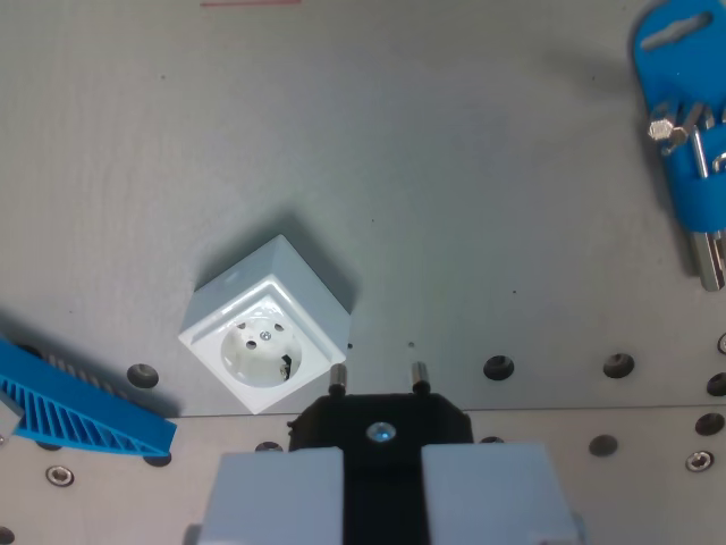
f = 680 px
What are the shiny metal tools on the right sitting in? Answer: A blue holder
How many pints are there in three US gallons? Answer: There are 24 US pints in three US gallons.
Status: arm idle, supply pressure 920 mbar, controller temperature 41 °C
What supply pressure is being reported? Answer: The supply pressure is 920 mbar.
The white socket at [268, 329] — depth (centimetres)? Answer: 35.3 centimeters
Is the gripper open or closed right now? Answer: It is closed around an object.
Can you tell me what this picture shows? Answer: A robot gripper holds a black two-pin plug above a grey metal surface with a white power socket and blue holders, one of them carrying metal tools.
